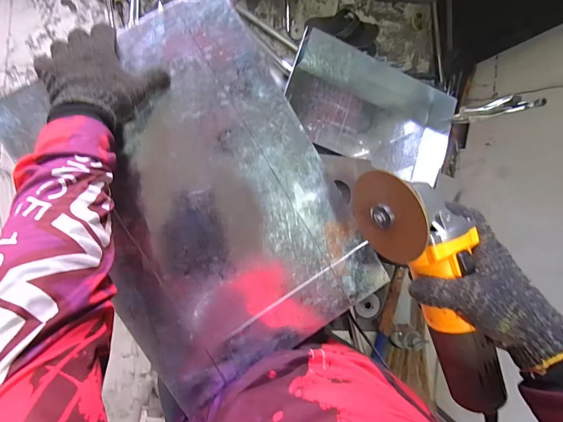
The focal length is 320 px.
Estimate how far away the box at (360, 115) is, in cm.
75.0
